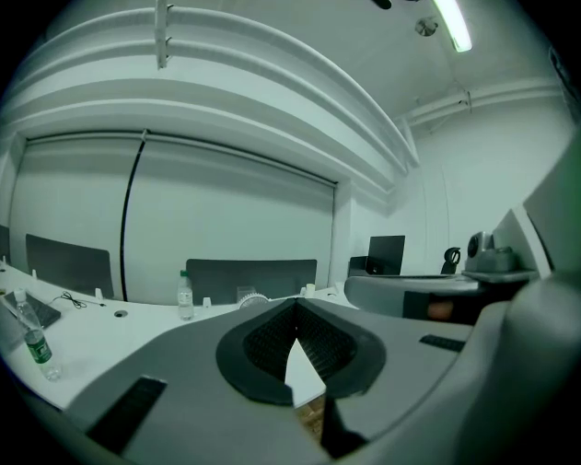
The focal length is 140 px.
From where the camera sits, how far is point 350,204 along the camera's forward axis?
1.281 meters

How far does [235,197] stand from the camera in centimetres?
94.4

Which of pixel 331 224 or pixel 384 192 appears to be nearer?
pixel 331 224

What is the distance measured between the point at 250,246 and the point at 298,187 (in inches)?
26.22

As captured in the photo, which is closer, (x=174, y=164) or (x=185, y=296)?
(x=185, y=296)

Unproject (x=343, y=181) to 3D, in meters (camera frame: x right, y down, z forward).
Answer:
(0.564, -0.536, 1.365)

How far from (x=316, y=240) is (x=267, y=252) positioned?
0.500m

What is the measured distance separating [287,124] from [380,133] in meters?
1.710

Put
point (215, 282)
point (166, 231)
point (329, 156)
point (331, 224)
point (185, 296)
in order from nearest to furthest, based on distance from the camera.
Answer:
point (185, 296)
point (215, 282)
point (166, 231)
point (329, 156)
point (331, 224)

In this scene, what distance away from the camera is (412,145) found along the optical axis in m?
1.143

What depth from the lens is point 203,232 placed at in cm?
83.5

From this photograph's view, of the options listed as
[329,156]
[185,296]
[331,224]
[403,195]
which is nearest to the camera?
[185,296]

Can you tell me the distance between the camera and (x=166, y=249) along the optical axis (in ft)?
2.338

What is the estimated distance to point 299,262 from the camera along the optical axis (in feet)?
2.953

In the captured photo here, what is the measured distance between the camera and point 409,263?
1489 millimetres

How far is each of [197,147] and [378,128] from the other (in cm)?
236.6

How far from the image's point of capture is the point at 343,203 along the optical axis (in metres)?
1.342

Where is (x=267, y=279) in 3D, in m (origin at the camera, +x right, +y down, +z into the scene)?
(-0.135, 0.275, 0.786)

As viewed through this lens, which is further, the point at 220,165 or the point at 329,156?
the point at 329,156

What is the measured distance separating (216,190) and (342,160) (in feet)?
3.871

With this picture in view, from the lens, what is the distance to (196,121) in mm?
611

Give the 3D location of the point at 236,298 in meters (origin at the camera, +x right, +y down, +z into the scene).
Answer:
(-0.296, 0.362, 0.691)

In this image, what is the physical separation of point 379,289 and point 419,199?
2.219 m
